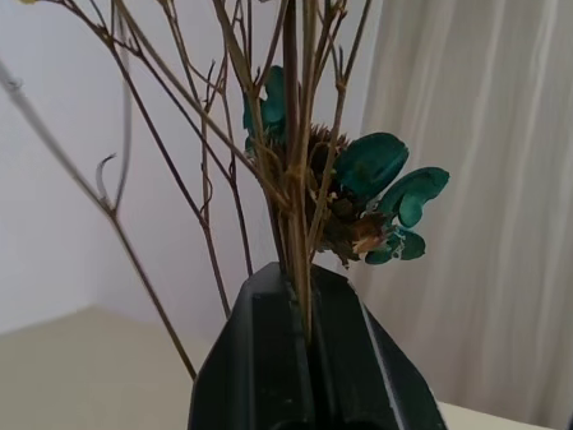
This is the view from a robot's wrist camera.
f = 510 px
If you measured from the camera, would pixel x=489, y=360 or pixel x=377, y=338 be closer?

Pixel x=377, y=338.

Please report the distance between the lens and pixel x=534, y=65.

134 centimetres.

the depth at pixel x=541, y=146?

132 centimetres.

